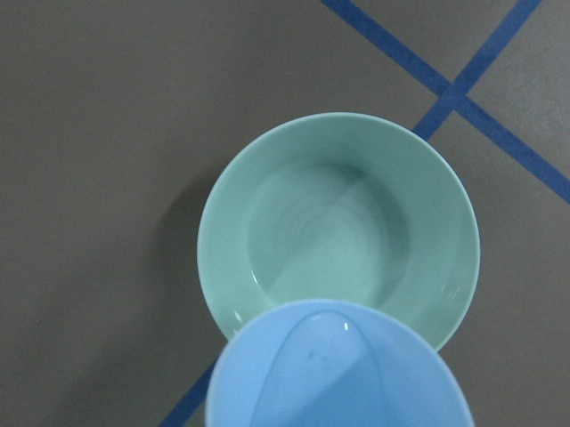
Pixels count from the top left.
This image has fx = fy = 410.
(1) Find the depth of the surface at column 12, row 13. Tell me briefly.
Solution: Maybe 21.9 cm.
(2) Find the depth of the surface at column 477, row 327. Tell me briefly.
Solution: Maybe 21.4 cm.
(3) Find the depth of the surface at column 191, row 118. Tell me briefly.
Solution: Maybe 21.7 cm.
(4) Find the depth of the surface at column 354, row 140. Tell me briefly.
Solution: Maybe 18.8 cm.
